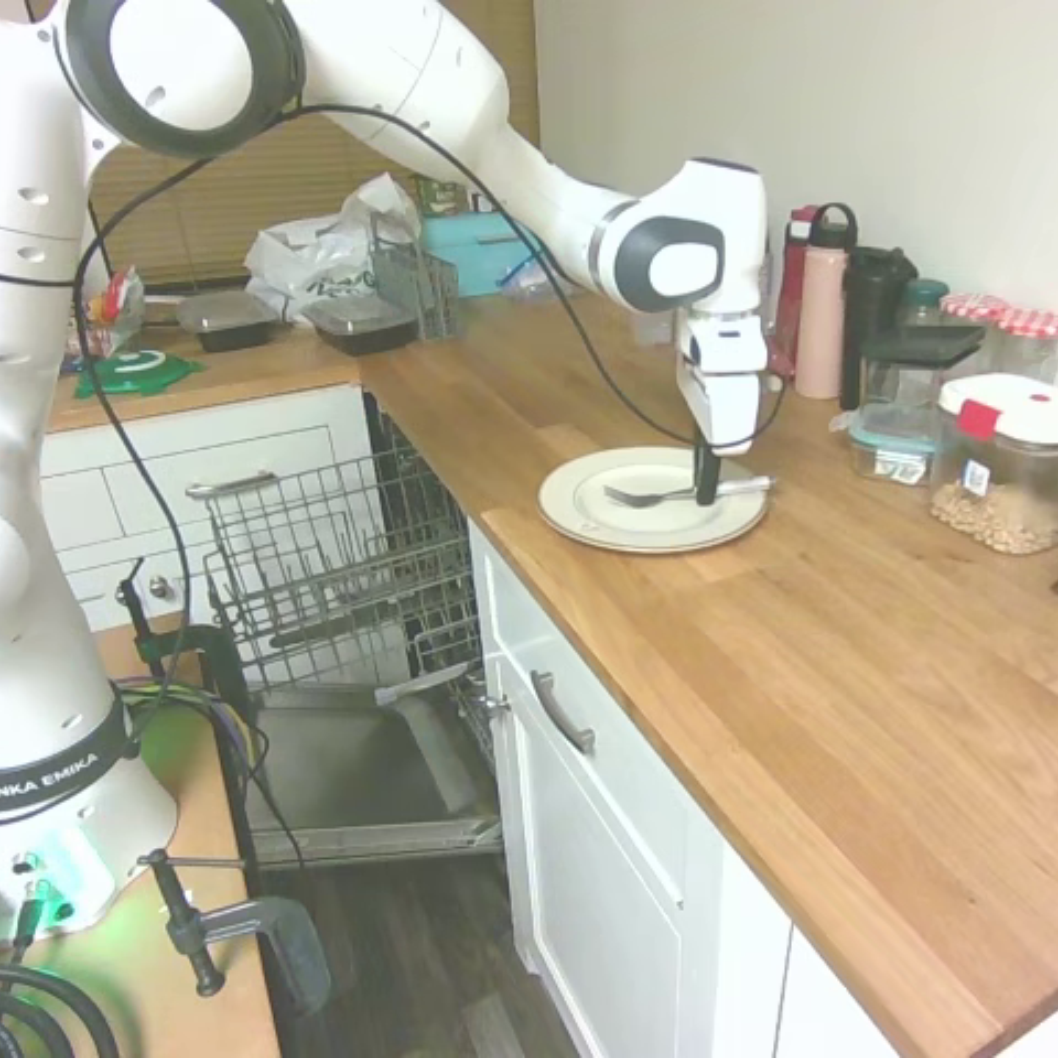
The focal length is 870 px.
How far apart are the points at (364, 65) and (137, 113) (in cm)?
15.3
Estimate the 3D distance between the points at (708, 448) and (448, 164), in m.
0.399
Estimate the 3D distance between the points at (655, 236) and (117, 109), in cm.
40.0
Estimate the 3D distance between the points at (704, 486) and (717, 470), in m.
0.024
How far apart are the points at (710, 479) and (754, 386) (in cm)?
15.7
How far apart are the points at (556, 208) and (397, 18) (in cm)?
25.9
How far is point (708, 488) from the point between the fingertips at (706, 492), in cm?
1.6
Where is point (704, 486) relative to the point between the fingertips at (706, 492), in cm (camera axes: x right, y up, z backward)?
-0.4, 0.7, 1.8
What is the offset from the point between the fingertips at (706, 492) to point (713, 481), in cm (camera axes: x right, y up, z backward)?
0.6, 1.1, 2.0
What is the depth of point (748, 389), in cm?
81.7
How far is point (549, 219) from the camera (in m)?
0.817
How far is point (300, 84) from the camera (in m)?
0.541
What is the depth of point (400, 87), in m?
0.589
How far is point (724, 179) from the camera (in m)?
0.772
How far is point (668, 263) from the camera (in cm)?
75.6
